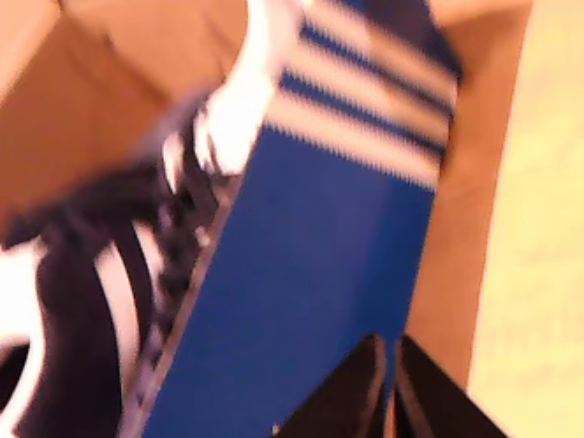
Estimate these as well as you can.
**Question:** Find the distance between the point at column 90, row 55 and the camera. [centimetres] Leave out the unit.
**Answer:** 44.8

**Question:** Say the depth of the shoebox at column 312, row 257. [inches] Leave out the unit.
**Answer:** 11.1

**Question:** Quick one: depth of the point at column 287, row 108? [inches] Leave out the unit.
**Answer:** 11.0

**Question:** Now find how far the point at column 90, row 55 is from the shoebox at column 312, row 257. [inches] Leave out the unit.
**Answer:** 9.0

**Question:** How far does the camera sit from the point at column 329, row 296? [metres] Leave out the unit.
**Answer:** 0.287

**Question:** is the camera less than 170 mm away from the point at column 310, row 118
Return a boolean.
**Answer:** false

